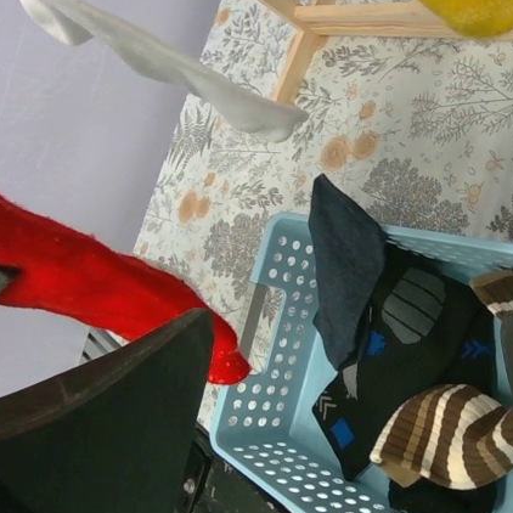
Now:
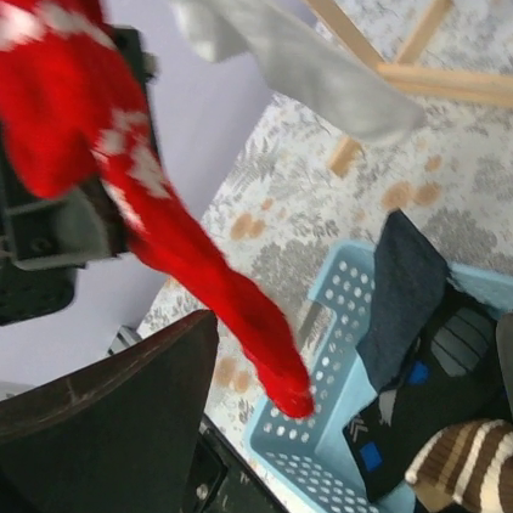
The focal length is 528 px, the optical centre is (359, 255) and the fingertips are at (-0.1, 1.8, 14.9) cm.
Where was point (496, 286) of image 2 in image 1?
[439, 244]
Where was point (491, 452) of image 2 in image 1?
[454, 422]
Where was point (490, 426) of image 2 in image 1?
[451, 392]
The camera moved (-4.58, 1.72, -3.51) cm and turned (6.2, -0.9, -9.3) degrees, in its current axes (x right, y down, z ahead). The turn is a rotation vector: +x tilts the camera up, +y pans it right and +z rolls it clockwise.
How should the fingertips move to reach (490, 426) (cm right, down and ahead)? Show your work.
In image 1: (451, 392)
Lens distortion: small
Corrected for the turn = (451, 392) rotated by (-6.2, 0.9, 9.3) degrees = (434, 470)
Disparity in x = 434 - 490 = -56 px
Pixels from centre = 434 - 359 = 75 px
Depth = (focal length * move right - pixels from centre * move ahead) / disparity = (528 * (-4.58) - 75 * (-3.51)) / (-56) = (-2418.24 - (-263.25)) / (-56) = -2154.99 / (-56) = 38.5 cm
Right of the camera = (x - centre x) * depth / focal length = (490 - 359) * 38.5 / 528 = 9.6 cm
Down from the camera = (y - centre y) * depth / focal length = (426 - 255) * 38.5 / 528 = 12.5 cm
From the fingertips = (right, down, depth) - fingertips = (9.6, 12.5, 38.5) - (-0.1, 1.8, 14.9) = (9.7, 10.7, 23.6) cm
Is that point where the fingertips would close? no
